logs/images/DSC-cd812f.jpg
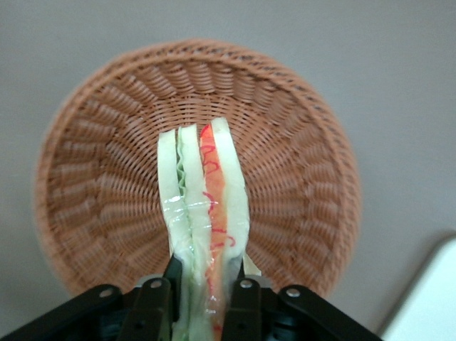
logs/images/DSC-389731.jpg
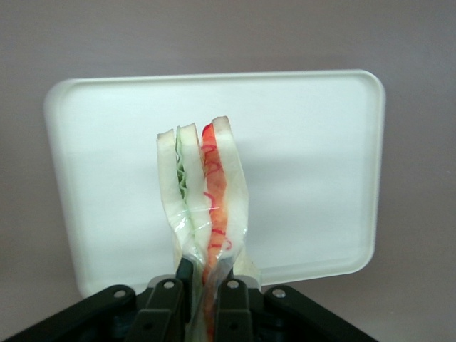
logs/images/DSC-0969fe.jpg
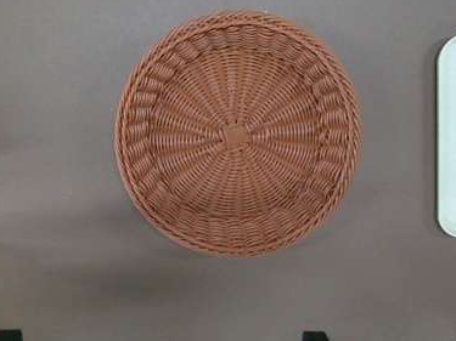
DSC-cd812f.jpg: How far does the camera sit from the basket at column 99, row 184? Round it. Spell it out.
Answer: twenty-nine centimetres
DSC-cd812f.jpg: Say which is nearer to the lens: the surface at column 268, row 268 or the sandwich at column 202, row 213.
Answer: the sandwich at column 202, row 213
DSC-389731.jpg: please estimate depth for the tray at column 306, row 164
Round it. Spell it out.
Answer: thirty-five centimetres
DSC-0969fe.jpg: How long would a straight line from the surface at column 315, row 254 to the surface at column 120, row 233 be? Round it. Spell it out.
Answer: twenty-seven centimetres
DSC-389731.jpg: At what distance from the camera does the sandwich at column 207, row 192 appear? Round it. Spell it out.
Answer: fifteen centimetres
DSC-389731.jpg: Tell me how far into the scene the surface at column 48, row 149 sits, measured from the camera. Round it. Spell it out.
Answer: thirty centimetres
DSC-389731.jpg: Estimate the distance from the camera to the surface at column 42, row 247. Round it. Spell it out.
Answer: thirty-two centimetres
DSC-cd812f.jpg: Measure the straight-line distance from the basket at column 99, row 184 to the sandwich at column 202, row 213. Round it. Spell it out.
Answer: nineteen centimetres
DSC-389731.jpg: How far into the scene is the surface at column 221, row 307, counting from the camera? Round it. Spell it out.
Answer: ten centimetres
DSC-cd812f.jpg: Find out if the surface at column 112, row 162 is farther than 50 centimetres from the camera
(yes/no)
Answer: no
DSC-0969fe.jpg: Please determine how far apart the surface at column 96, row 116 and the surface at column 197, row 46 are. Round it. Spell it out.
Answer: sixteen centimetres
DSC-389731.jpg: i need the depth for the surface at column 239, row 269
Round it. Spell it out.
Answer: fifteen centimetres
